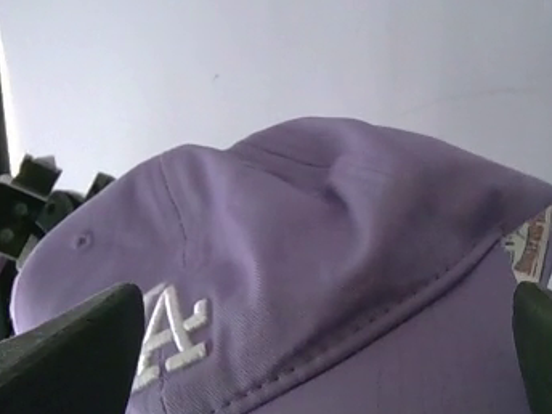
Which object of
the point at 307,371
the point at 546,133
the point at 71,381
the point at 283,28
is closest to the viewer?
the point at 71,381

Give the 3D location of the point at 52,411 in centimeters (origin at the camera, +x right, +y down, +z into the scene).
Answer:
(-3.6, 3.3, 10.4)

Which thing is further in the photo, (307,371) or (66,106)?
(66,106)

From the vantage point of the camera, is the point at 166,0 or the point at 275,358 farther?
the point at 166,0

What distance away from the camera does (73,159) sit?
82.3cm

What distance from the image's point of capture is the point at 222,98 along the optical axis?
29.05 inches

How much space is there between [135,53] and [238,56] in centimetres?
12.6

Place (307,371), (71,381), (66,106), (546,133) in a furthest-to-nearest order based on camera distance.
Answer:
(66,106), (546,133), (307,371), (71,381)

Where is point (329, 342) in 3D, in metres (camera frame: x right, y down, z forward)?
(0.014, 0.034, 0.159)

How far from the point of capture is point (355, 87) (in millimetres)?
687

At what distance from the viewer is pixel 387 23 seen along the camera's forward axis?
656 mm

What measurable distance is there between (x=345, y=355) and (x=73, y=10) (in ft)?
2.31

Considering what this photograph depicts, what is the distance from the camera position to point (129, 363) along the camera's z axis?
14.2 cm

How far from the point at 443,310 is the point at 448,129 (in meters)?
0.54

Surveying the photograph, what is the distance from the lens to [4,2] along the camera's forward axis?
2.563ft

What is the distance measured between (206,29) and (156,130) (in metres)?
0.14

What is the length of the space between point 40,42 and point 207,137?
233 mm

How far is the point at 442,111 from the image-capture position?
66.6 centimetres

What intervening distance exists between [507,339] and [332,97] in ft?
1.87

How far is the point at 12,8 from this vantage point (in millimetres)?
781

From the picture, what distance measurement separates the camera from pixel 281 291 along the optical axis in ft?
0.56

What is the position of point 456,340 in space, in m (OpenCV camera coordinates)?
(0.045, 0.033, 0.151)

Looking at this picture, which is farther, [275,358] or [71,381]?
[275,358]
